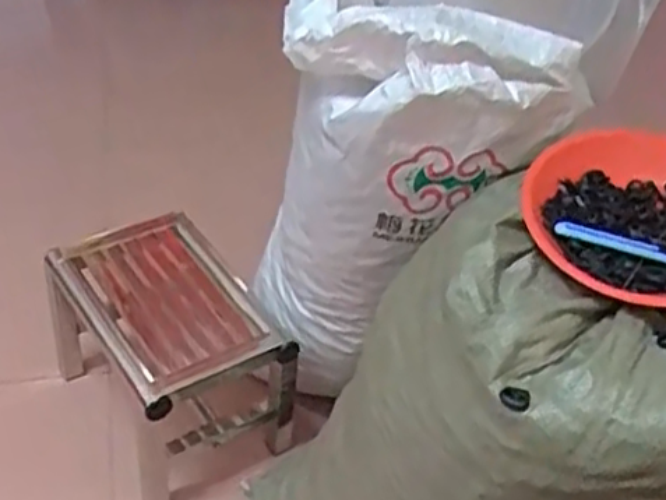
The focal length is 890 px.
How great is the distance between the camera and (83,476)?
139.4 centimetres

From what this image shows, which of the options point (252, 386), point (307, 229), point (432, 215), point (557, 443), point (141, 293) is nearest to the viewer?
point (557, 443)

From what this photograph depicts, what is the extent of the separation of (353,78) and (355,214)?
0.439ft

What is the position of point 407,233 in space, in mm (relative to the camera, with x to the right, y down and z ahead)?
(74, -16, 881)

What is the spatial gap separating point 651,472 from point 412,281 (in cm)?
27.9

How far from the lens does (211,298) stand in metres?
1.321

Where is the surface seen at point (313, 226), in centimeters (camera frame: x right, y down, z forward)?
(-2.1, -2.5, 95.0)

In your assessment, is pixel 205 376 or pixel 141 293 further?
pixel 141 293

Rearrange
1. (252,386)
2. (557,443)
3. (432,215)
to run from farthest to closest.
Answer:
(252,386) > (432,215) > (557,443)

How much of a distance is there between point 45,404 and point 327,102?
2.423ft

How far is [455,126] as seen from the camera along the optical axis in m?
0.790

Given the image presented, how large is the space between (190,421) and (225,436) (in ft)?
0.185

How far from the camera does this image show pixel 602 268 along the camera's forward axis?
2.358 ft

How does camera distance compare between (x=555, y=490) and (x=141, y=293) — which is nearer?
(x=555, y=490)

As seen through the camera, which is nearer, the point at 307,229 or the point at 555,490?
the point at 555,490

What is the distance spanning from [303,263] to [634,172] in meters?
0.381

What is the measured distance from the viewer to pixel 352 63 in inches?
32.54

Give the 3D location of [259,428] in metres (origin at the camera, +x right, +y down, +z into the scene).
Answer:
(-0.100, 0.240, 1.196)

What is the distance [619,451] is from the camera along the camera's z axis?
0.637 meters

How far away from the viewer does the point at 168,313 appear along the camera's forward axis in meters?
1.313

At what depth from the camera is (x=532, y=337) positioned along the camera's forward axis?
669 millimetres

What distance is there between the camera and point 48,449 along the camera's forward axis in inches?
54.37

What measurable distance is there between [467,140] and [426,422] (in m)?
0.257
